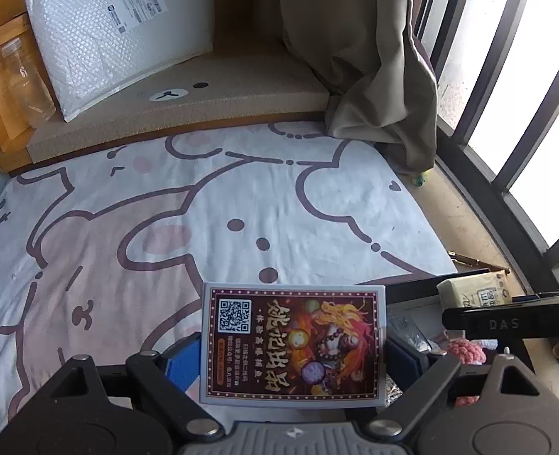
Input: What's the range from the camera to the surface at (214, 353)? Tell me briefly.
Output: About 4.8 in from the camera.
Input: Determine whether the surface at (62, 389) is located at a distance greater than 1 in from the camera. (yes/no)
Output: yes
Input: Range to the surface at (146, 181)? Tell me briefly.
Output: Close to 16.5 in.
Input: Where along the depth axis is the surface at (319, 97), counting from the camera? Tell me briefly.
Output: It's 20.7 in away.
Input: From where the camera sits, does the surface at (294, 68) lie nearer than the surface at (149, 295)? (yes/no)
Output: no
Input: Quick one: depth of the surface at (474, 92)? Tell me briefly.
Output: The camera is 17.6 in from the surface at (474, 92).
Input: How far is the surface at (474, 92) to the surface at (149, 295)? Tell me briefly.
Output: About 24.0 in, straight-line.
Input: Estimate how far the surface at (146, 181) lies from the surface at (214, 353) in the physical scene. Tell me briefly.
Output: They're about 14.3 in apart.
